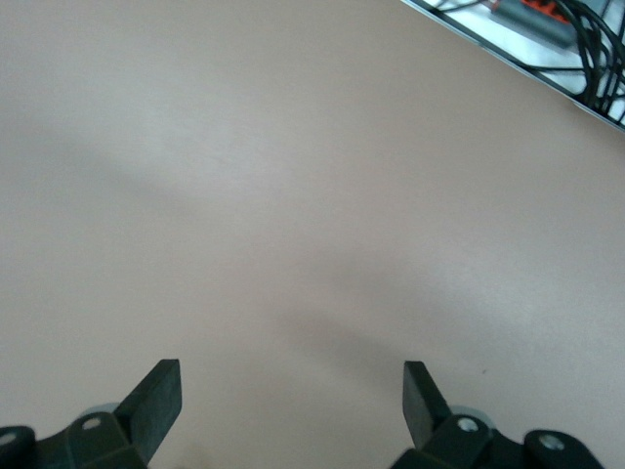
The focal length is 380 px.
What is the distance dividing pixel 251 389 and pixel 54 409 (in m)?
0.227

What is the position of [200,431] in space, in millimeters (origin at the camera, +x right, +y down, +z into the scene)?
(-133, 223, 436)

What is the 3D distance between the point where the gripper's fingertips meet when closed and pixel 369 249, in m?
0.275

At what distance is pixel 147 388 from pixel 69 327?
0.375m

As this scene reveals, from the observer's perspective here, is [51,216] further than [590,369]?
No

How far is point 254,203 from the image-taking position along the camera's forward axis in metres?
0.418

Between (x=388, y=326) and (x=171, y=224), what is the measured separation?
0.269m

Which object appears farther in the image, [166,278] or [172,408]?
[166,278]

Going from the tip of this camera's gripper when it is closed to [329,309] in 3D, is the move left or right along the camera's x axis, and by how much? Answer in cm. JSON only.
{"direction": "right", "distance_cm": 2.6}

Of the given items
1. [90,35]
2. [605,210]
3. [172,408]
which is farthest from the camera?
[605,210]

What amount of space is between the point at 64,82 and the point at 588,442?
2.374 feet

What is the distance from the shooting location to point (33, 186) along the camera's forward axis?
411mm

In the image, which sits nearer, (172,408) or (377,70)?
(172,408)

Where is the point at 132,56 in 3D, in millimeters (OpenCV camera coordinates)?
(-197, -196, 404)

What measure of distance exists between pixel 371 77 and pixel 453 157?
12.6cm

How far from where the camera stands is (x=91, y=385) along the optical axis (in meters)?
0.429

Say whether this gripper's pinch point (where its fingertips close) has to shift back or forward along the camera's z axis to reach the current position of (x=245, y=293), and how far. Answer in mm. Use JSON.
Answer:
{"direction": "forward", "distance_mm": 261}

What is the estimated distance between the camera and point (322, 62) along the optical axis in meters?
0.409

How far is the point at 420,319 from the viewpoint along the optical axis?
43.2 centimetres

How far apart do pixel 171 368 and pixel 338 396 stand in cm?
33.4

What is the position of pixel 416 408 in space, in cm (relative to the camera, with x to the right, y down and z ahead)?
(3.5, 6.0, 13.2)

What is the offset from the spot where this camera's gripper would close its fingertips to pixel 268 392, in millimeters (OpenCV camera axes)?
(-44, 114, 270)

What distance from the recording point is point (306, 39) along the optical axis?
0.407 metres

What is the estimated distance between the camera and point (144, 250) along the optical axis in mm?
419

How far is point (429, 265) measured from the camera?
0.428m

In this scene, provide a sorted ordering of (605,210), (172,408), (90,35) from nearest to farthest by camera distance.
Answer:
(172,408), (90,35), (605,210)

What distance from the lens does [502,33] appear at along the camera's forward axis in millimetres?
413
